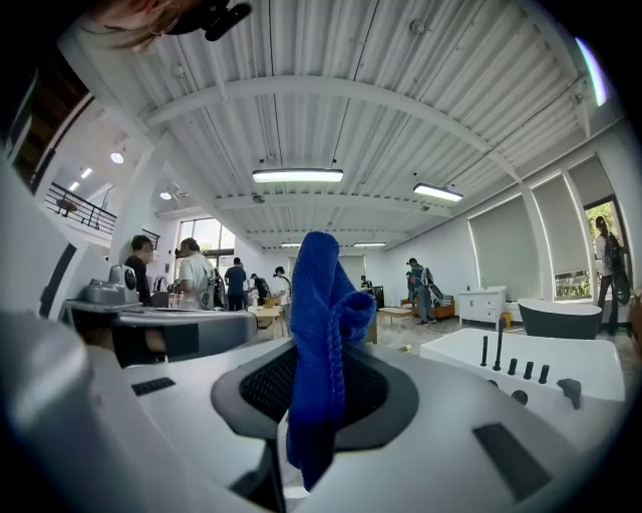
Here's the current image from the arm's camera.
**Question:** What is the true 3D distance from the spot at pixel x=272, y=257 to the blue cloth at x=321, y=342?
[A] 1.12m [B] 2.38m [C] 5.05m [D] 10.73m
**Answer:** [C] 5.05m

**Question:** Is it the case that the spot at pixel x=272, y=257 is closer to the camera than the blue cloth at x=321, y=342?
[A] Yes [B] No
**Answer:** [B] No

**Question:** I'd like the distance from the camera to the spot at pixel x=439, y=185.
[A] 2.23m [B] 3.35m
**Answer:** [A] 2.23m

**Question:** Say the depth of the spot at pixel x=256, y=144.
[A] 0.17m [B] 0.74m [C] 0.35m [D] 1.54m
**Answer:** [D] 1.54m

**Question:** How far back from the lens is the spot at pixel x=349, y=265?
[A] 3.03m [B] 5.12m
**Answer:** [B] 5.12m

